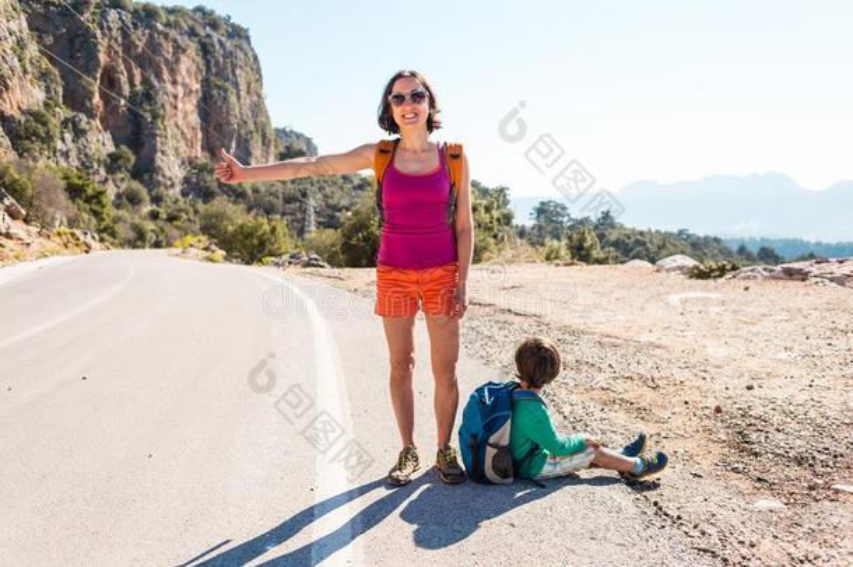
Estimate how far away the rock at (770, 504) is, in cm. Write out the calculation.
Endpoints: (751, 506), (785, 506)
Actual size ≈ 18.9 cm
Apparent size = 785 − 751 = 34 px
Focal length ≈ 650 px
Depth = focal length × actual size ÷ apparent size = 650 × 18.9 ÷ 34 = 361.3 cm
